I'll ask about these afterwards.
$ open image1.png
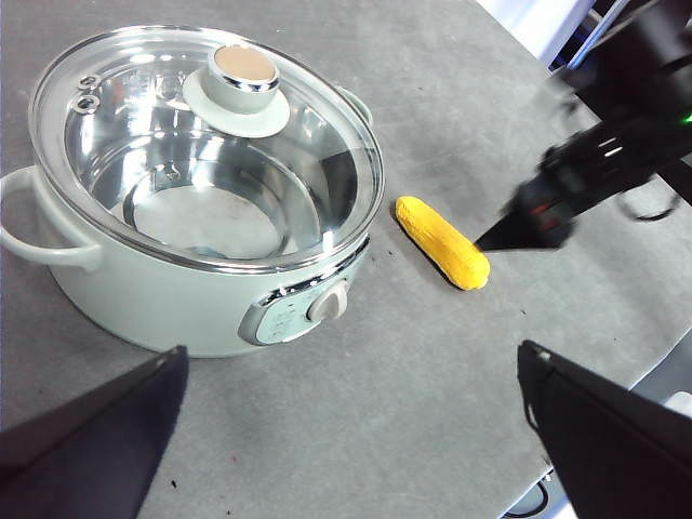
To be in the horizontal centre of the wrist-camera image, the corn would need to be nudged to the left.
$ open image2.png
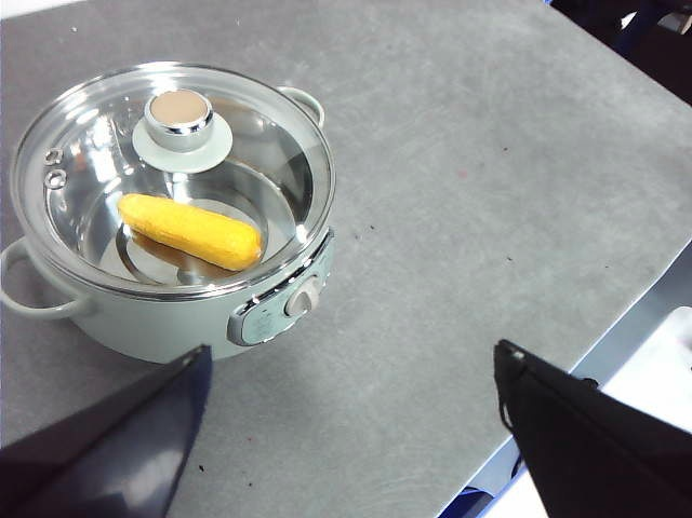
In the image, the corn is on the left.
